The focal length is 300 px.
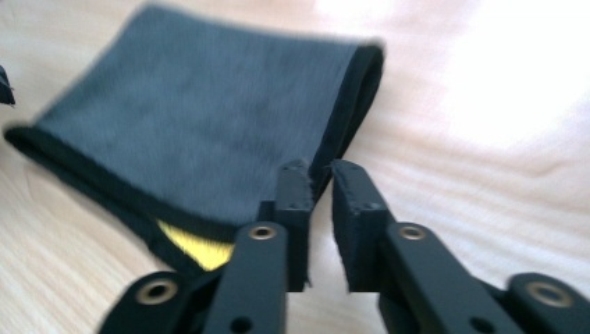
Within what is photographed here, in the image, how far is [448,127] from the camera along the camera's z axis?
0.525ft

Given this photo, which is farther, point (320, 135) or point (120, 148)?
point (120, 148)

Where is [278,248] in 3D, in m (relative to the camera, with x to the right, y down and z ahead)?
(-0.003, 0.017, 0.064)

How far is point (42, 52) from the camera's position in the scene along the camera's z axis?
0.932ft

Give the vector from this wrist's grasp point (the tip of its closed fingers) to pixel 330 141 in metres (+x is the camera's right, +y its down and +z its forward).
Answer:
(0.006, -0.017, 0.015)

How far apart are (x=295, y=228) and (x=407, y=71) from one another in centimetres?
15.3

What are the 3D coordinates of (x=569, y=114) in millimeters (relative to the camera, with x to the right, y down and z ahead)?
(139, -26, 152)

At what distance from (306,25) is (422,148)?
5.48 inches

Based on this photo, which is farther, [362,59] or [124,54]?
[124,54]

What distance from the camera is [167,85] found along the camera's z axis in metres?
0.193

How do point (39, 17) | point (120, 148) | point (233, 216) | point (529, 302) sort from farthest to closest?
1. point (39, 17)
2. point (120, 148)
3. point (233, 216)
4. point (529, 302)

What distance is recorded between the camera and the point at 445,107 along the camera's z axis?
167mm

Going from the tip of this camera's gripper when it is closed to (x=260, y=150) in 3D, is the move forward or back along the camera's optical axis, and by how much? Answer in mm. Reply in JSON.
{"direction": "forward", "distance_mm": 37}

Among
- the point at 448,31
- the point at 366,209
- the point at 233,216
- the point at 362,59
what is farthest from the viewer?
the point at 448,31

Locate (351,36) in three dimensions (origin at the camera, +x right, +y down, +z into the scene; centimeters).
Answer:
(4.1, -9.3, 21.7)

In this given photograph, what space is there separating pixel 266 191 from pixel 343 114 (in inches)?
1.88

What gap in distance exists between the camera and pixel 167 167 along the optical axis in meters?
0.163

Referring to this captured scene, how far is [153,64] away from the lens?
20.6 cm

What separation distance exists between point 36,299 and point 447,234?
194mm

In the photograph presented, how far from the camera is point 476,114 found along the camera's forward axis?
0.161m

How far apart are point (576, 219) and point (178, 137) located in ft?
0.630

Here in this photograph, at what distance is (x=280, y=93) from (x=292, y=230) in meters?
0.109

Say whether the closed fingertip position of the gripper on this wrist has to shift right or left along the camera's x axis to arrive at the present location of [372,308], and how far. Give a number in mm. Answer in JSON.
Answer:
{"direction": "right", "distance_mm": 22}

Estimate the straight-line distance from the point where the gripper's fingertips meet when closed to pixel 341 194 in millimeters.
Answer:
30

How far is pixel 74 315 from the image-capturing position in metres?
0.138

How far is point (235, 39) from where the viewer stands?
0.646 ft
